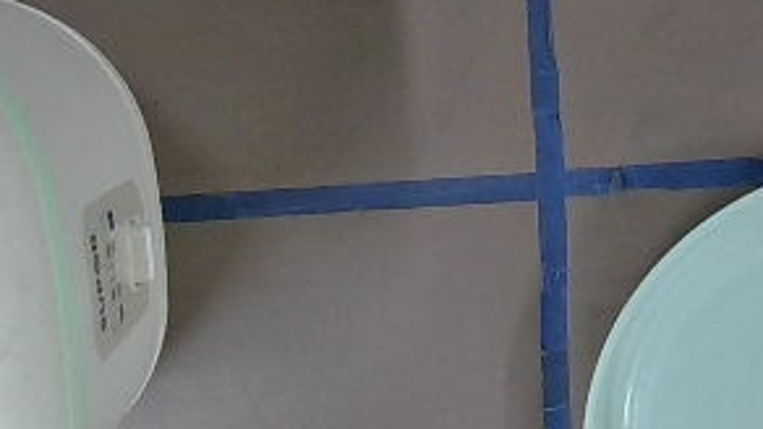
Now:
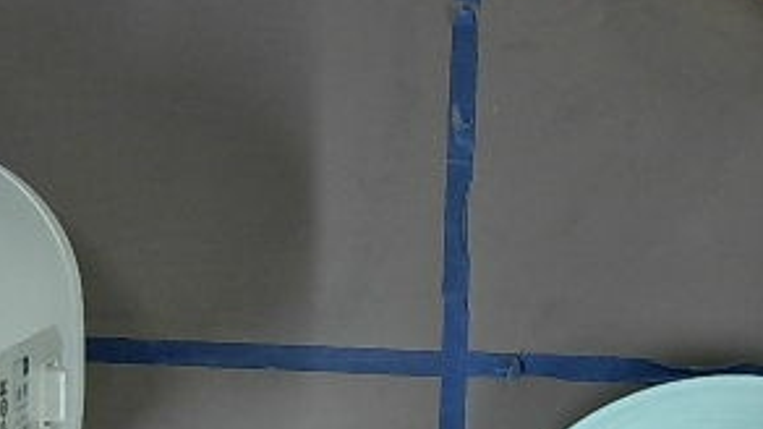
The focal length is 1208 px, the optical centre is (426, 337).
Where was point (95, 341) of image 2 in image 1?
[170, 200]
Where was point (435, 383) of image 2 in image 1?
[532, 207]
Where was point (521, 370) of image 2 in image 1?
[622, 184]
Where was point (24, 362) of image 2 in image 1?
[109, 216]
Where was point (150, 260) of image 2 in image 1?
[216, 107]
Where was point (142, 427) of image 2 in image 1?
[228, 287]
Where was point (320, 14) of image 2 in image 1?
out of view
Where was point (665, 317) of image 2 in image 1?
out of view
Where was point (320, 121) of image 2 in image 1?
out of view
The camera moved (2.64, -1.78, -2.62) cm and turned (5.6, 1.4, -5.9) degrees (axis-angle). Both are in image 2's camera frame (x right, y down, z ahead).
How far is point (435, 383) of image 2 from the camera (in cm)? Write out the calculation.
Same point in image 1: (532, 207)
Lens distortion: small
Without the rotation = (532, 207) rotated by (-5.6, -1.4, 5.9) degrees = (509, 335)
Parallax in x = 509 - 435 = 74 px
Pixels from centre = 509 - 426 = 83 px
Depth = (focal length · move right - pixels from centre · move ahead) / parallax = (1208 · 2.64 - 83 · (-2.62)) / 74 = (3189.12 - (-217.46)) / 74 = 3406.58 / 74 = 46.0 cm
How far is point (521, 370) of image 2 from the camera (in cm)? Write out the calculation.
Same point in image 1: (622, 184)
Lens distortion: small
Without the rotation = (622, 184) rotated by (-5.6, -1.4, 5.9) degrees = (599, 322)
Parallax in x = 599 - 521 = 78 px
Pixels from centre = 599 - 426 = 173 px
Depth = (focal length · move right - pixels from centre · move ahead) / parallax = (1208 · 2.64 - 173 · (-2.62)) / 78 = (3189.12 - (-453.26)) / 78 = 3642.38 / 78 = 46.7 cm
